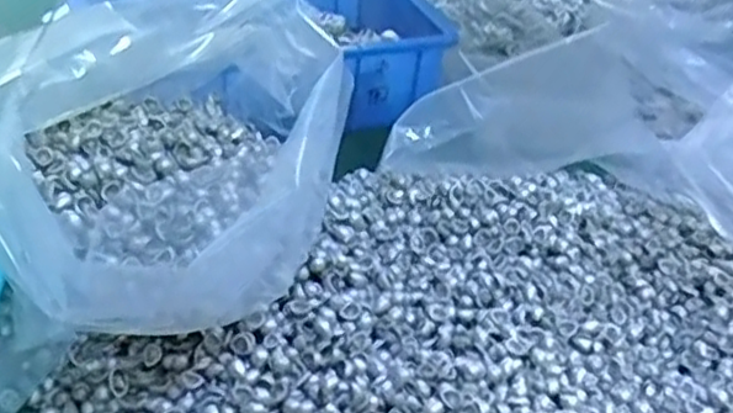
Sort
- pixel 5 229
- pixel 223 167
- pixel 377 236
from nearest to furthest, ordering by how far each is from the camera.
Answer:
pixel 5 229 < pixel 223 167 < pixel 377 236

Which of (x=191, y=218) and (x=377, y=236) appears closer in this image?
(x=191, y=218)

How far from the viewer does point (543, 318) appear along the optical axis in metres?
0.48

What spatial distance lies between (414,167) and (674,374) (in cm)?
21.9

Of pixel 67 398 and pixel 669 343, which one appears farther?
pixel 669 343

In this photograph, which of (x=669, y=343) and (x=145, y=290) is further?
(x=669, y=343)

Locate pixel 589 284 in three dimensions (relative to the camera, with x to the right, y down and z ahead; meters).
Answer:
(0.143, 0.050, 0.510)

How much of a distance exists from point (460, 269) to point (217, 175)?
16.3 cm

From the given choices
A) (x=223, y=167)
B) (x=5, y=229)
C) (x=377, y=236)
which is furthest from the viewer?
(x=377, y=236)

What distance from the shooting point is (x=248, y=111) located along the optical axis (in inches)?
21.96

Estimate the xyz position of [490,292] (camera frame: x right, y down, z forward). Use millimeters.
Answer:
(76, 53, 489)

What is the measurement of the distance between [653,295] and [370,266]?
0.19 m

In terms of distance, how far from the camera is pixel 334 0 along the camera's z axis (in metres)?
0.81

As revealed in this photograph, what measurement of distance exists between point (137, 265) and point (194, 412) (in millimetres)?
81

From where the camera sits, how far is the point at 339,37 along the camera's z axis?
73.9 cm

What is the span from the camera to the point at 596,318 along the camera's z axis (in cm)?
49.5

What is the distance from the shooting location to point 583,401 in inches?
17.39

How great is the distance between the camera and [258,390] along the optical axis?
407 mm

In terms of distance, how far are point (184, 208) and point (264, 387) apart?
108 millimetres

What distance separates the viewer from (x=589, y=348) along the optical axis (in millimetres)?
476

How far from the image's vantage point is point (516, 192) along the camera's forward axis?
1.773 ft

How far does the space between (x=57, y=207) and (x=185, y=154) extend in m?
0.08

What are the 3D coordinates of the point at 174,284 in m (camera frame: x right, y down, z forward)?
(-0.100, 0.040, 0.416)
